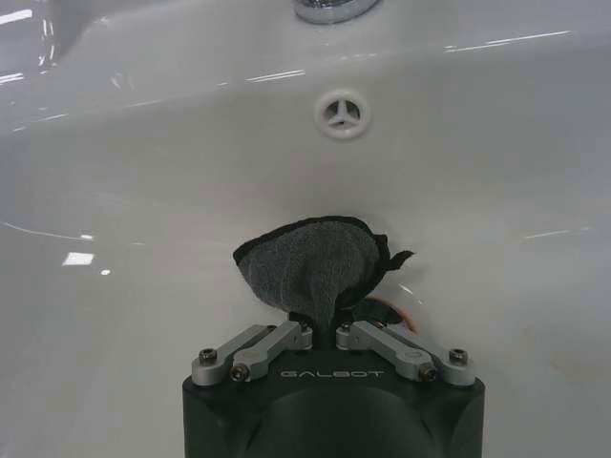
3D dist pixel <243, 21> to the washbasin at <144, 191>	4.5 inches
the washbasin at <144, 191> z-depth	9.0 inches
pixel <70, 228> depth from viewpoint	9.6 inches
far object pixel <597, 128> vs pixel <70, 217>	pixel <70, 217>
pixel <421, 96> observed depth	6.9 inches
